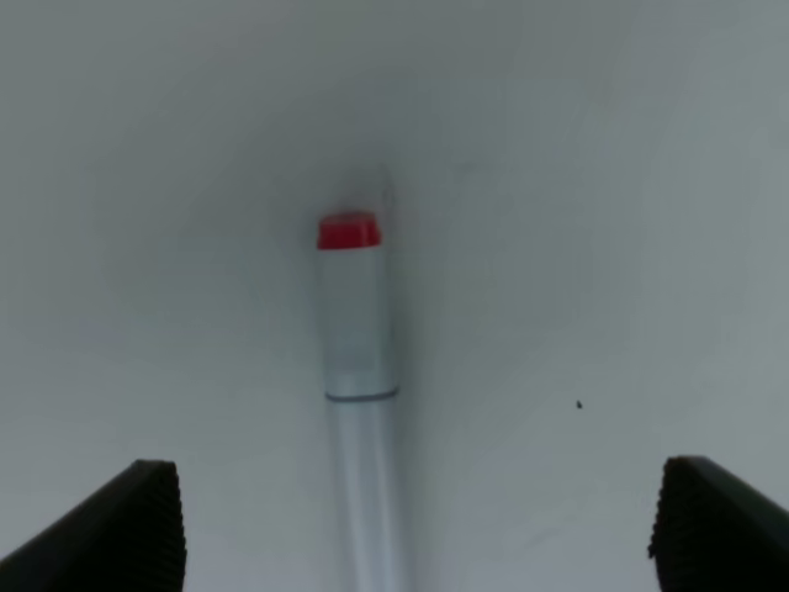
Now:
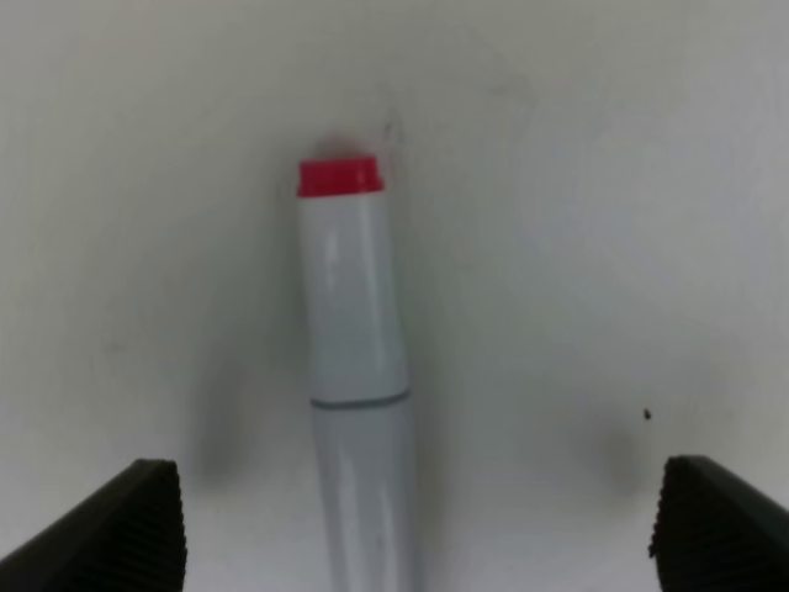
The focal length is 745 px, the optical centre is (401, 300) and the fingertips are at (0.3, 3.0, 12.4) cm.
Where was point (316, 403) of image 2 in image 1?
[328, 397]
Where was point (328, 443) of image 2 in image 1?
[338, 427]
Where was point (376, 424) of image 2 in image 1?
[375, 414]
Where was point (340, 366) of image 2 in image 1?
[345, 370]
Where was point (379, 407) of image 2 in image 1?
[377, 400]
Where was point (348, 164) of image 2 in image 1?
[355, 225]
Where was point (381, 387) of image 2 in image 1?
[378, 385]
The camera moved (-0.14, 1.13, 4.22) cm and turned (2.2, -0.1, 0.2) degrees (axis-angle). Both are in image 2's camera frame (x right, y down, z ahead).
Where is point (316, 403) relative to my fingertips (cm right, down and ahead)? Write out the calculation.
Match in image 1: (328, 397)
Lens distortion: small
With the camera's turn undone = (328, 397) rotated by (-2.2, 0.1, -0.2) degrees = (329, 426)
Shift in y = 426 - 403 = 23 px
Pixels from centre = 426 - 300 = 126 px
Depth = (focal length * move down - pixels from centre * move ahead) / shift = (745 * 1.13 - 126 * 4.22) / 23 = (841.85 - 531.72) / 23 = 310.13 / 23 = 13.5 cm
Right of the camera = (x - centre x) * depth / focal length = (316 - 401) * 13.5 / 745 = -1.5 cm
Down from the camera = (y - centre y) * depth / focal length = (403 - 300) * 13.5 / 745 = 1.9 cm
Offset = (right, down, depth) - fingertips = (-1.5, 1.9, 13.5) - (0.3, 3.0, 12.4) = (-1.8, -1.1, 1.1) cm
If I closed now, would that point be between the fingertips? maybe
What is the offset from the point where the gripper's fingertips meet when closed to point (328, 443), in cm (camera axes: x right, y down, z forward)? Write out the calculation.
Match in image 1: (338, 427)
Lens distortion: small
With the camera's turn undone = (338, 427) rotated by (-2.2, 0.1, -0.2) degrees = (339, 457)
Shift in y = 457 - 443 = 14 px
Pixels from centre = 457 - 300 = 157 px
Depth = (focal length * move down - pixels from centre * move ahead) / shift = (745 * 1.13 - 157 * 4.22) / 14 = (841.85 - 662.54) / 14 = 179.31 / 14 = 12.8 cm
Right of the camera = (x - centre x) * depth / focal length = (328 - 401) * 12.8 / 745 = -1.3 cm
Down from the camera = (y - centre y) * depth / focal length = (443 - 300) * 12.8 / 745 = 2.5 cm
Offset = (right, down, depth) - fingertips = (-1.3, 2.5, 12.8) - (0.3, 3.0, 12.4) = (-1.6, -0.5, 0.4) cm
If I closed now, would that point be between the fingertips? maybe
